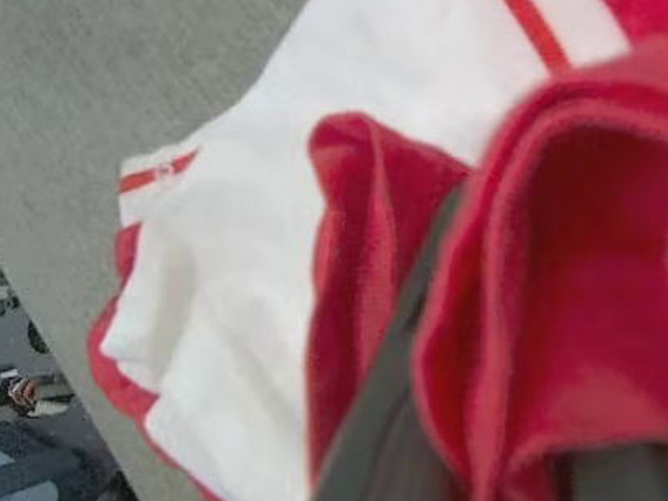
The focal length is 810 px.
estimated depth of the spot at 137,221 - 20.2 cm
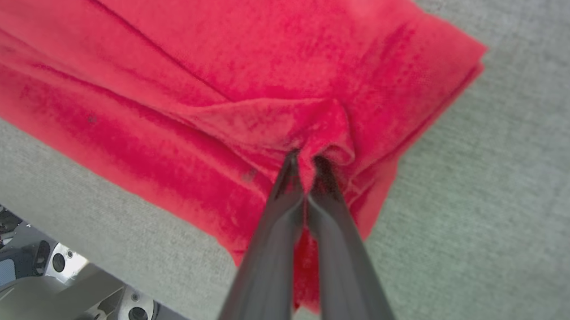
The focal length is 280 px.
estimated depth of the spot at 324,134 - 8.9 cm
